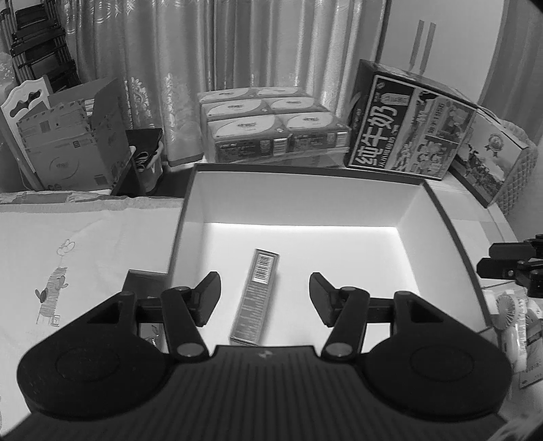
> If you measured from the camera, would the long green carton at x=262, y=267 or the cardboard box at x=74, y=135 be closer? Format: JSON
{"result": "long green carton"}
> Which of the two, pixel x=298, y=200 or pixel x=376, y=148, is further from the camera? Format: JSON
{"result": "pixel x=376, y=148"}
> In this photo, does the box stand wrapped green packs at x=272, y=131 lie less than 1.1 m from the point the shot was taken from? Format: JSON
{"result": true}
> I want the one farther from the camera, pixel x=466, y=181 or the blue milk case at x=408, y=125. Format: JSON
{"result": "pixel x=466, y=181"}
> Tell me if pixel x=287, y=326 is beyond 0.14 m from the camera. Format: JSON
{"result": true}
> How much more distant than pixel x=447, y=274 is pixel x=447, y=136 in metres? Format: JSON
{"result_m": 0.169}
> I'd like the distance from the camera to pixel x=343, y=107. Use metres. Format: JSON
{"result_m": 1.399}
